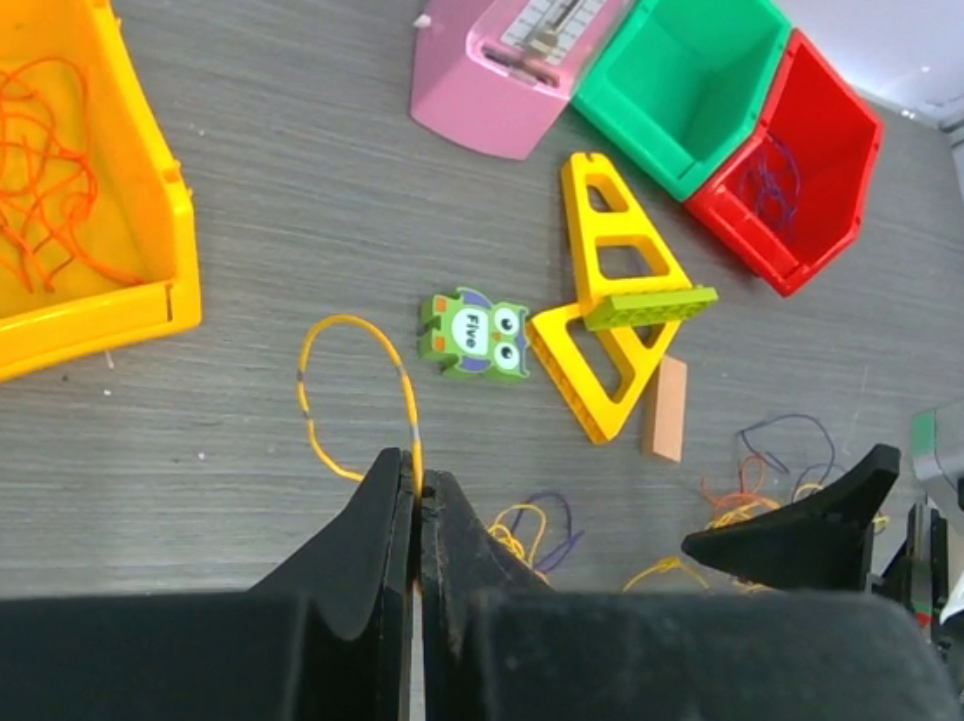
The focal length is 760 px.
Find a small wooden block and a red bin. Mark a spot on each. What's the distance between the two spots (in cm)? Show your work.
Small wooden block: pixel (670, 382), depth ≈ 53.9 cm
Red bin: pixel (783, 195), depth ≈ 64.6 cm
Gap in the image plane ≈ 20.9 cm
Depth gap = 64.6 − 53.9 = 10.7 cm
Total distance = √(gap in the image plane² + depth gap²) = √(20.9² + 10.7²) = 23.5 cm
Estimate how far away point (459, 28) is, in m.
0.465
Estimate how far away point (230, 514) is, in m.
0.389
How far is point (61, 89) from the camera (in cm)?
39.2
